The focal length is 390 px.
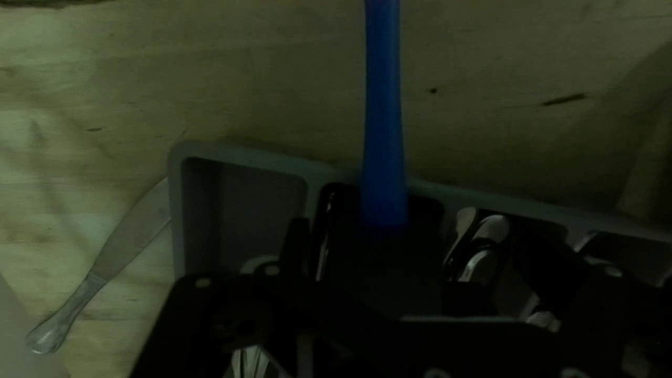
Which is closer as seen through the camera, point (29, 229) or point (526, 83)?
point (526, 83)

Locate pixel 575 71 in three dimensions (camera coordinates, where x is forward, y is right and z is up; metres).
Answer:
(0.189, 0.116, 0.059)

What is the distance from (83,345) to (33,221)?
128mm

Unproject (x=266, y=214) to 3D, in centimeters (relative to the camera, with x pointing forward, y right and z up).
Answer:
(24.0, -4.5, -1.5)

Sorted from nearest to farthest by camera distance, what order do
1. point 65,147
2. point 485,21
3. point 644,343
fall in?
point 644,343 → point 485,21 → point 65,147

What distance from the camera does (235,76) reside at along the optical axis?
200 mm

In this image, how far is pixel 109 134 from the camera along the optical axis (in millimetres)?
221

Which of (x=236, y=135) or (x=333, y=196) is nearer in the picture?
(x=333, y=196)

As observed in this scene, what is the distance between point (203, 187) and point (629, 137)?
0.751 ft

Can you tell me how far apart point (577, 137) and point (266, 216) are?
0.18m

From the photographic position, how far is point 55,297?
29.5 cm

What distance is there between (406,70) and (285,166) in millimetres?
78

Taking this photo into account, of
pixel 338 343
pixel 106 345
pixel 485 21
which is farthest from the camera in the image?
pixel 106 345

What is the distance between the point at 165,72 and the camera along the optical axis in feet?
0.66

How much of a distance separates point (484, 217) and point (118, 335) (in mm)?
297

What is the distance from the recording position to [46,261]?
0.28 meters

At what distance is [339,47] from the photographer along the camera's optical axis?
0.19 m

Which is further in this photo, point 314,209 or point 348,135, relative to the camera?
point 348,135

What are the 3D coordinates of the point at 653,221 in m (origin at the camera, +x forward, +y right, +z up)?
(0.228, 0.187, -0.018)

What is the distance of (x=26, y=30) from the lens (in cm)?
19.4

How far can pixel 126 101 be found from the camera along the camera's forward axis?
21.0cm

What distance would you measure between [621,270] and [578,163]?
0.382 feet

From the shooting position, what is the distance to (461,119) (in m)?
0.20
